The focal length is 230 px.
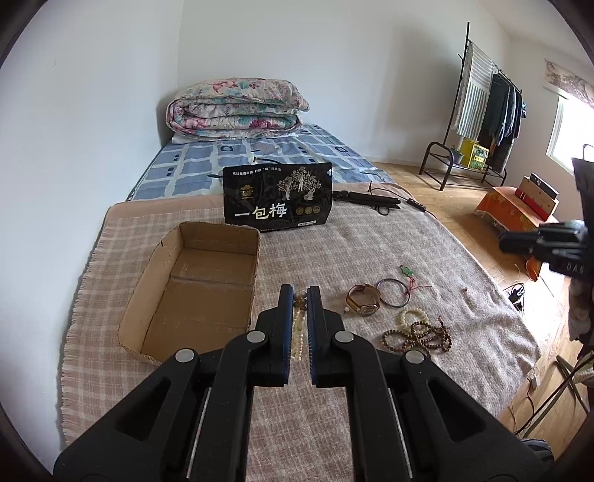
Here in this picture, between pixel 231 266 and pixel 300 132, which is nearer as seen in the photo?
pixel 231 266

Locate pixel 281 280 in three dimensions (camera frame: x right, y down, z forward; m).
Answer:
(-0.029, 0.083, 0.401)

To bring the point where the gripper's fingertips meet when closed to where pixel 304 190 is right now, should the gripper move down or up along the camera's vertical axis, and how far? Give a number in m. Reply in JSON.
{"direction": "up", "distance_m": 0.128}

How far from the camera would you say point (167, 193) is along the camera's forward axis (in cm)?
61.9

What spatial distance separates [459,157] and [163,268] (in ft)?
7.74

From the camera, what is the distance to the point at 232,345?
0.241 feet

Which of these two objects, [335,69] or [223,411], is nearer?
[223,411]

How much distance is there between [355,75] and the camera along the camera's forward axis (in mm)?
1447

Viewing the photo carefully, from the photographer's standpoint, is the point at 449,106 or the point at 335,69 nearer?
the point at 335,69

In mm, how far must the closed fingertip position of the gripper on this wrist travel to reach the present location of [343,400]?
228

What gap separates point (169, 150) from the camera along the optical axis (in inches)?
37.33

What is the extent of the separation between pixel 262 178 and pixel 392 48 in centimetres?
190.3

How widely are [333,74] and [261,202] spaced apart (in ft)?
5.00

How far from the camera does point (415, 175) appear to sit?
1.95 meters

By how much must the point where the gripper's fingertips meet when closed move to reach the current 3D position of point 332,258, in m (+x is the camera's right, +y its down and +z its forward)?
(0.070, 0.015, 0.328)

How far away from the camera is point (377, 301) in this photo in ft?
1.20

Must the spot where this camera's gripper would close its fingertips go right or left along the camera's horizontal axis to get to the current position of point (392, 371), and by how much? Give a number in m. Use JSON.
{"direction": "right", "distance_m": 0.033}

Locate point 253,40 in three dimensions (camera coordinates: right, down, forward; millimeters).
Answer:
(-302, -1303, 1110)

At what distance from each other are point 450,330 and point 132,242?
0.68 m

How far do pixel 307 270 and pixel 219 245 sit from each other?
175 millimetres

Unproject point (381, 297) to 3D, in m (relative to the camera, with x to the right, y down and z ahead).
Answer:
(0.152, 0.116, 0.388)

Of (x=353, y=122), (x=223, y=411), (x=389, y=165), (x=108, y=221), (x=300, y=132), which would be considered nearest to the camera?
(x=223, y=411)

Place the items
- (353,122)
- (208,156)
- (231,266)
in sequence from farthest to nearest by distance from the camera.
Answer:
(353,122)
(208,156)
(231,266)

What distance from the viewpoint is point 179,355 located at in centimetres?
6.5

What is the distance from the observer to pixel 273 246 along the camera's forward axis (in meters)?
0.47

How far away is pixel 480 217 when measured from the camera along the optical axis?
57.25 inches

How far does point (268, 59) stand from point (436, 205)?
1.61 metres
